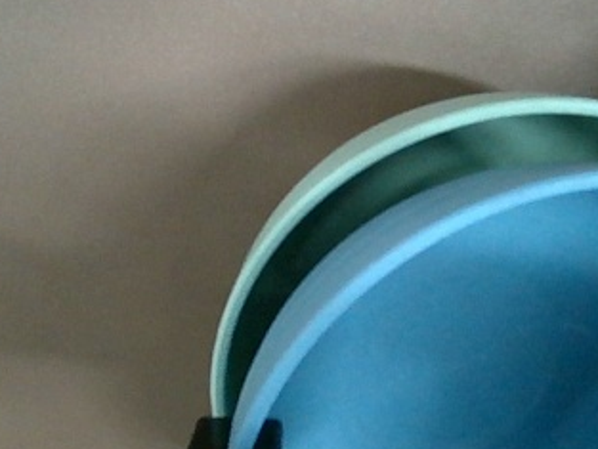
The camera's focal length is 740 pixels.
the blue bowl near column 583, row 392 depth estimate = 20.2 cm.
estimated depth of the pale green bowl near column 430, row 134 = 17.8 cm.
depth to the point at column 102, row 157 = 19.5 cm.
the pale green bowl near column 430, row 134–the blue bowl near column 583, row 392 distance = 8.5 cm.
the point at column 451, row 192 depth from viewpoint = 14.7 cm.
